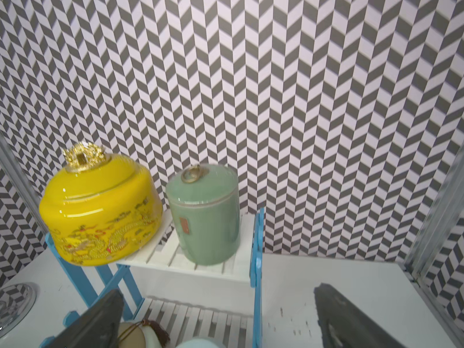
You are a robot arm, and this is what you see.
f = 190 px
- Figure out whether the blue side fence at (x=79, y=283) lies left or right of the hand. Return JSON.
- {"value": "left"}
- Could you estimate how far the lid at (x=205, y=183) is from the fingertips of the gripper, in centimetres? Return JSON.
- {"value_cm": 11.2}
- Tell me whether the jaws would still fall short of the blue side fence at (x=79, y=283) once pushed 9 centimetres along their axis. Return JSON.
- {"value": true}
